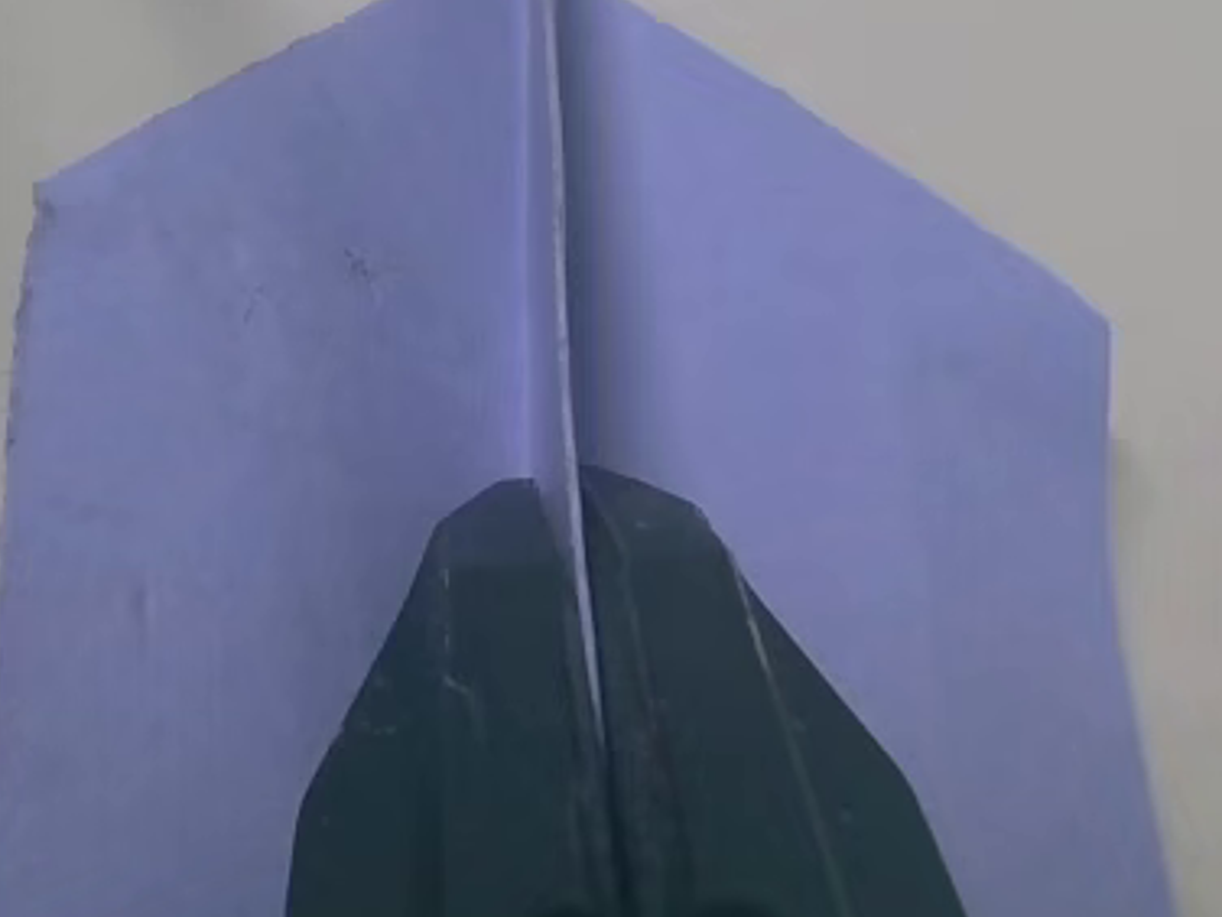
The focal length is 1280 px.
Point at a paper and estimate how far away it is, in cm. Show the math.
Pixel: (294, 336)
Opposite edges: (11, 460), (1103, 460)
Size in the image = 1103 - 11 = 1092 px
Actual size ≈ 9.6 cm
Distance from the camera = focal length × actual size / size in the image = 1280 × 9.6 / 1092 = 11.3 cm
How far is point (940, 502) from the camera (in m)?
0.108
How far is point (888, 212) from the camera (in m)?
0.124
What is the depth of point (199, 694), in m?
0.097
